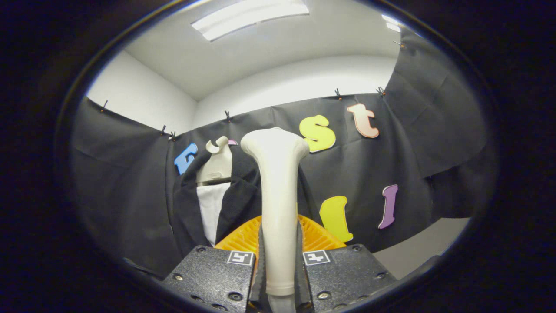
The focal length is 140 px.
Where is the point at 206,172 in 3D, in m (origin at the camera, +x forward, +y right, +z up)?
(0.338, -0.203, -0.045)

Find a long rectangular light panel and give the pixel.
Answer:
[249, 17]

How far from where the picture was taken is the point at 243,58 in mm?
1169

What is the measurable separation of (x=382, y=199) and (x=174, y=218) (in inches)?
35.80

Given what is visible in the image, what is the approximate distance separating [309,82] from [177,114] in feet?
5.00

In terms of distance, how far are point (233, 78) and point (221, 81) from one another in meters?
0.18

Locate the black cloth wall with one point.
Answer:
(369, 174)

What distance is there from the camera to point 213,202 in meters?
0.29

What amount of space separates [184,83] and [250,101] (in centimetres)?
126.9

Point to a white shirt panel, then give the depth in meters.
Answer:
(211,211), 0.277 meters

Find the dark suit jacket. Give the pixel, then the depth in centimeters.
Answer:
[186,204], 27.8 centimeters

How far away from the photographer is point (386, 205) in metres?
0.57

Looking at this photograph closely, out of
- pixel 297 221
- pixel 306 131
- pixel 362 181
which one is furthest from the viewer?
pixel 306 131

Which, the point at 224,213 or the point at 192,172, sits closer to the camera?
the point at 224,213

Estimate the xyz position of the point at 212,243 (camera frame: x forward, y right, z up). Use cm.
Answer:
(23.1, -15.8, -22.2)

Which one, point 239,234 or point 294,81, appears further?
point 294,81

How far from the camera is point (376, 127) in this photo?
0.69 metres

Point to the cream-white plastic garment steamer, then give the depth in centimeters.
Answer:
[276,191], 12.0 centimeters

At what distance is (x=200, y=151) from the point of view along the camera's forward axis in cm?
87.8

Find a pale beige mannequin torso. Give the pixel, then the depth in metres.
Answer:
[216, 163], 0.349 metres

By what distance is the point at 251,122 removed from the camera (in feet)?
2.91

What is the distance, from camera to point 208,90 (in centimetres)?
153.5

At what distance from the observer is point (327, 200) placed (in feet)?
2.02
